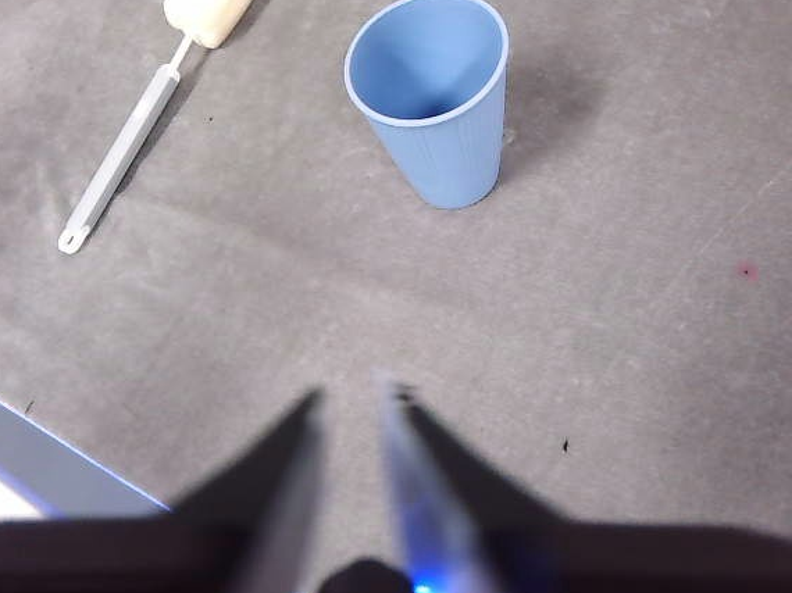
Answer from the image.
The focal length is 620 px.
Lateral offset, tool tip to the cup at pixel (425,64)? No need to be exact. 4 centimetres right
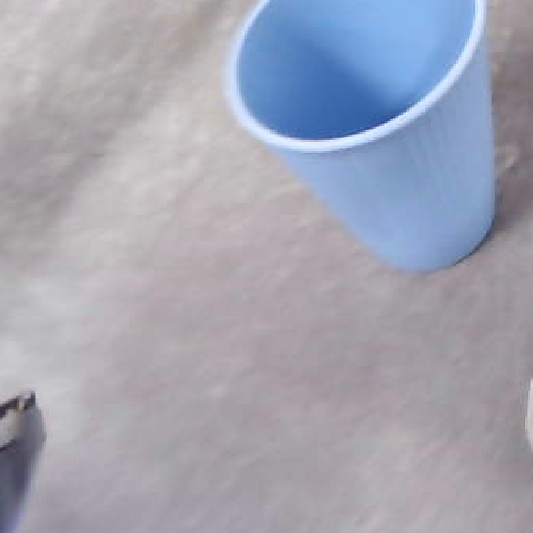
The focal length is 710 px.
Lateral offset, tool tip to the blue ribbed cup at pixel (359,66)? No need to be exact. 3 centimetres right
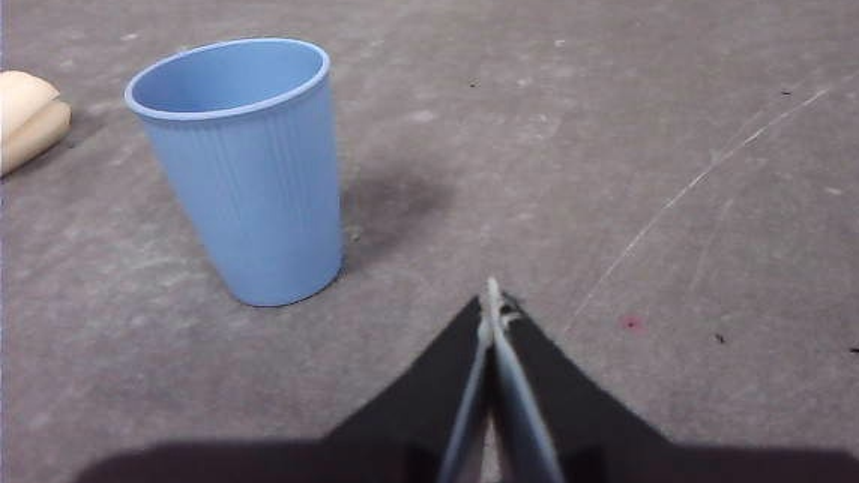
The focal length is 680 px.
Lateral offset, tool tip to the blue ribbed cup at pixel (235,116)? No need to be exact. 10 centimetres left
